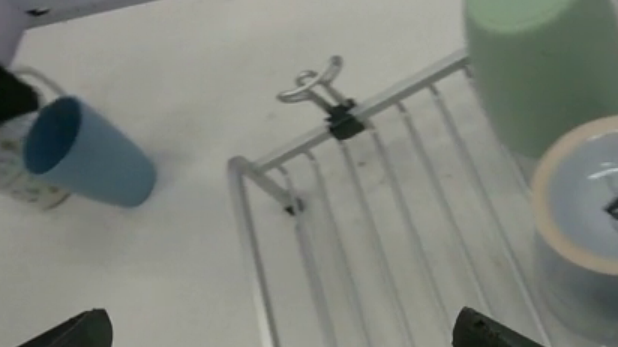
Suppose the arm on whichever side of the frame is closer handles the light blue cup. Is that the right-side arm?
No
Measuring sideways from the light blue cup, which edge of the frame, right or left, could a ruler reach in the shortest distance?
Left
